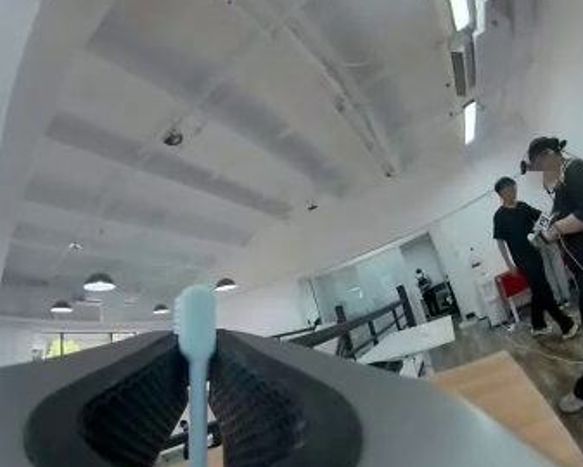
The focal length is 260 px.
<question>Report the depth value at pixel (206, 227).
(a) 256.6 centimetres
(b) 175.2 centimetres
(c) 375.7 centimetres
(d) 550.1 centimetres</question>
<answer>d</answer>
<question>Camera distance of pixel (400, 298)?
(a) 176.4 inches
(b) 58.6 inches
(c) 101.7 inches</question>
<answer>a</answer>
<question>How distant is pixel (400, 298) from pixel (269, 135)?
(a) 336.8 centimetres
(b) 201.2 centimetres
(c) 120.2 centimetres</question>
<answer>a</answer>
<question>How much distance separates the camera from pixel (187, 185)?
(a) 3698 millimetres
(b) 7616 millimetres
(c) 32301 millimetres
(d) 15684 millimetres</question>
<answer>a</answer>
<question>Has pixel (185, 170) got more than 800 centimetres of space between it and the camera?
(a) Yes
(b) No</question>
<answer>b</answer>
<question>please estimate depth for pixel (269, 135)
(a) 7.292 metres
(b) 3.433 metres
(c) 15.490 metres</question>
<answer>b</answer>
